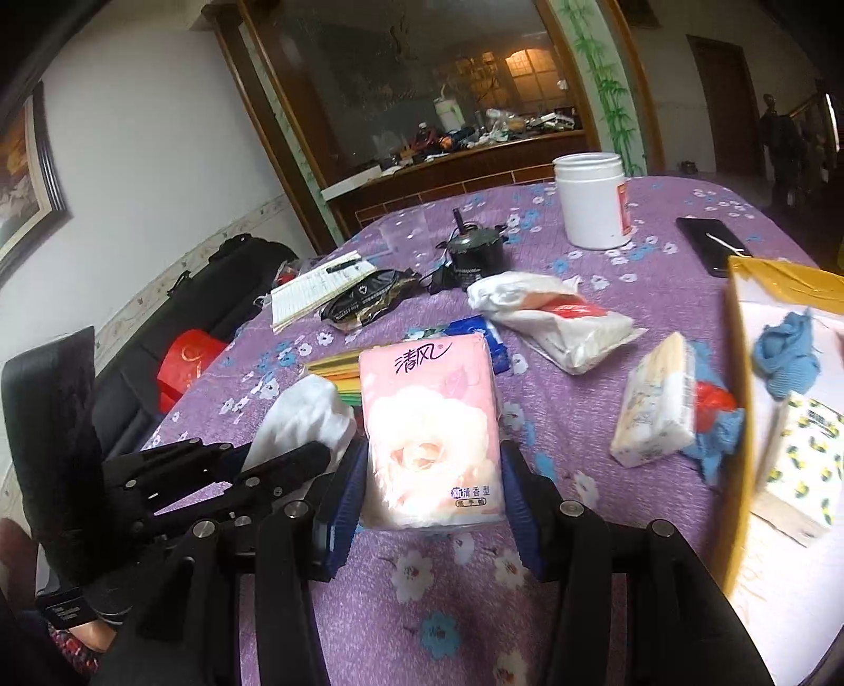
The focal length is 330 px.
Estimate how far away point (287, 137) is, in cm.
132.1
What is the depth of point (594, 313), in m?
0.179
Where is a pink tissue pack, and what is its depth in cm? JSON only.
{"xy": [429, 394], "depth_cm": 12.1}
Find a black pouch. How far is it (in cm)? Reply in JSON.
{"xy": [376, 296], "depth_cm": 36.8}
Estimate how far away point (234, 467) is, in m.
0.142
